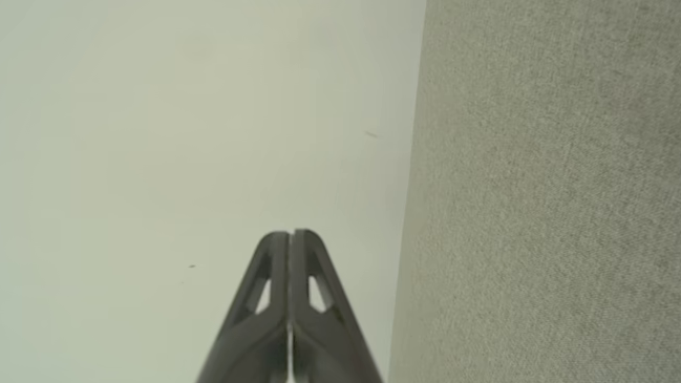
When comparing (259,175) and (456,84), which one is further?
(259,175)

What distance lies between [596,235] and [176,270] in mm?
525

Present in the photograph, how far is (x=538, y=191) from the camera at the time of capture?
0.777 ft

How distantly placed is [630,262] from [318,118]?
0.475 metres

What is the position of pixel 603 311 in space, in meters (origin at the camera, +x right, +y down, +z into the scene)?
(0.099, 0.045, 0.194)

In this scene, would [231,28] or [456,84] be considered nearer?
[456,84]

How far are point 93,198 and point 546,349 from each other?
20.66 inches

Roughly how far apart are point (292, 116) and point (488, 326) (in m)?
0.397

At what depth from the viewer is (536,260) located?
23.7cm

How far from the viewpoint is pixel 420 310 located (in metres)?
0.402

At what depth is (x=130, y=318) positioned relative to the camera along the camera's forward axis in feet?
2.050

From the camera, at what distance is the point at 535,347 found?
23.6cm

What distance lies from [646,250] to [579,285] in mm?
38

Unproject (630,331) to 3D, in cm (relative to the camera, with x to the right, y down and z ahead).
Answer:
(10.1, 4.9, 18.1)

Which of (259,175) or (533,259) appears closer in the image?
(533,259)

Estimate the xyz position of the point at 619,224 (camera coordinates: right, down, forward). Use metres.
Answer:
(0.099, 0.012, 0.187)

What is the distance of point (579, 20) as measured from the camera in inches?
8.34

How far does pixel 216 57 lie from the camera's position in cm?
58.4

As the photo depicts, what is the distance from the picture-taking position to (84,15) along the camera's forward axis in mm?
545

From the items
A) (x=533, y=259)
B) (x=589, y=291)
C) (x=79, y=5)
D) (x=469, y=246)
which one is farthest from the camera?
(x=79, y=5)

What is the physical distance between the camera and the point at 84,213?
584mm

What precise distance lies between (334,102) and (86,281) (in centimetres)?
37.4

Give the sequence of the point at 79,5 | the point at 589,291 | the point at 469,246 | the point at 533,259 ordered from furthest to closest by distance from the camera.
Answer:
the point at 79,5, the point at 469,246, the point at 533,259, the point at 589,291
